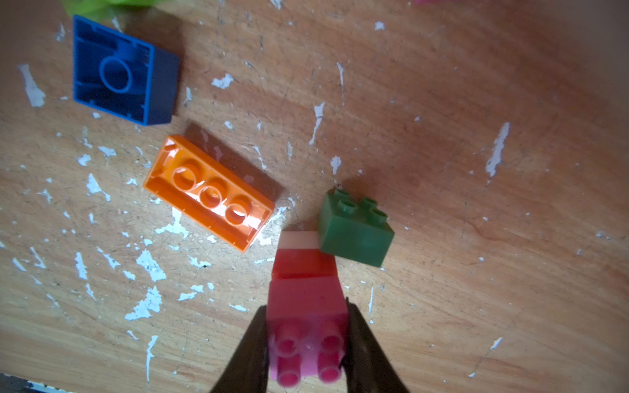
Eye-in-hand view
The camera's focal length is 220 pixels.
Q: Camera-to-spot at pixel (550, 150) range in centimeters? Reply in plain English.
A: The spot at pixel (550, 150) sits about 12.5 centimetres away.
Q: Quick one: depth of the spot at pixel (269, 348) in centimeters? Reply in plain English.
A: Close to 8.3 centimetres.
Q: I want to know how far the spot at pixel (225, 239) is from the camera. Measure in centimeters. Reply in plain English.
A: I'd say 12.6 centimetres.
